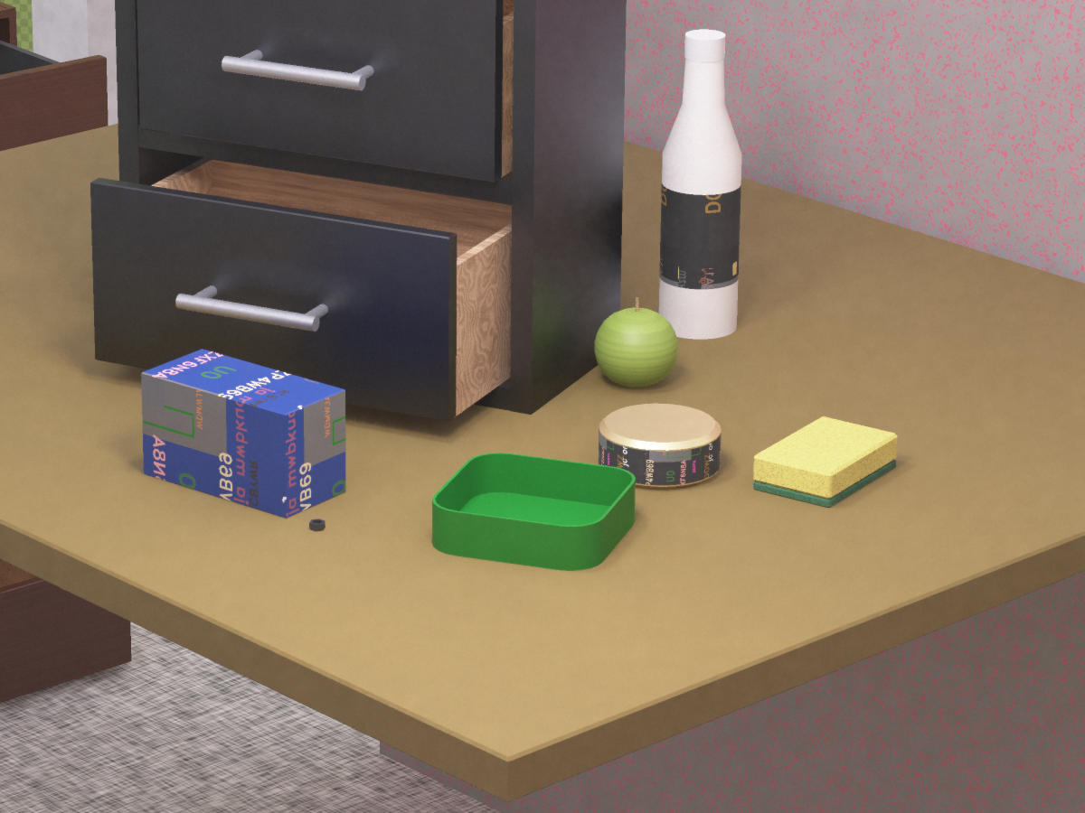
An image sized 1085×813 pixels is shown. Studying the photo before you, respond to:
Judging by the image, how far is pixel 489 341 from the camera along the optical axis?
9.657 feet

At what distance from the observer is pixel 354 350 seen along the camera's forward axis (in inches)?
114.57

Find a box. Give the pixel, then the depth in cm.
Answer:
[244,433], 277.2 cm

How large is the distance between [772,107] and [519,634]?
1001mm

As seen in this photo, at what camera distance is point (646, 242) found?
3341 mm

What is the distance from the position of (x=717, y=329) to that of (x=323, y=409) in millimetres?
450

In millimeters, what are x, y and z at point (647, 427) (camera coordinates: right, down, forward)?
(73, 15, 2843)

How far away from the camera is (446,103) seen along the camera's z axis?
9.510ft

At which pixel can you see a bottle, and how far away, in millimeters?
(701, 200), 3082 millimeters

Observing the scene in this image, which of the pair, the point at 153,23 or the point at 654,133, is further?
the point at 654,133

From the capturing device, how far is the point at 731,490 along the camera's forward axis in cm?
282.8

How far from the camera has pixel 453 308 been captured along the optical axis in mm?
2873

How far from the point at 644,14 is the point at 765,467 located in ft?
2.793

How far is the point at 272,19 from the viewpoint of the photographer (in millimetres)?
2937

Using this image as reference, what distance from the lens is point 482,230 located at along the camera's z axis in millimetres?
3022

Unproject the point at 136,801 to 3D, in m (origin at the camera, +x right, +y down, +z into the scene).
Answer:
(-0.395, 0.385, 3.996)

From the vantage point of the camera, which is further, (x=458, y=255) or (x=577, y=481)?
(x=458, y=255)

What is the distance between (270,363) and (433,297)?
148mm
